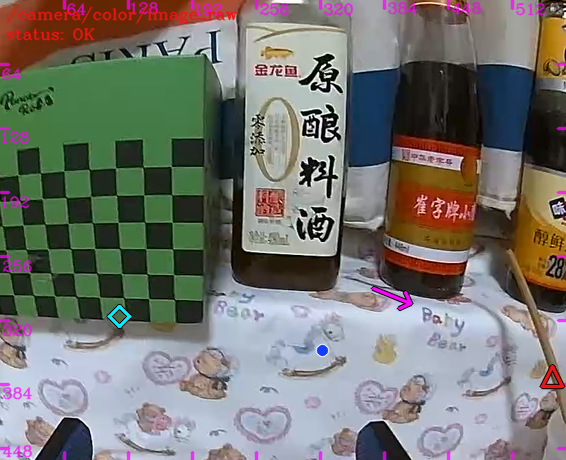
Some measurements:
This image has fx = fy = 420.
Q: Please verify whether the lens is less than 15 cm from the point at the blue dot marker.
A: No.
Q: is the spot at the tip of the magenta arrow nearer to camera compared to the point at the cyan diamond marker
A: No.
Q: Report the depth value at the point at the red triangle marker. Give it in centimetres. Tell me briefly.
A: Close to 20.9 cm.
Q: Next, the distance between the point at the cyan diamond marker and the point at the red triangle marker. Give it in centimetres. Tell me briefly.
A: 25.7 cm
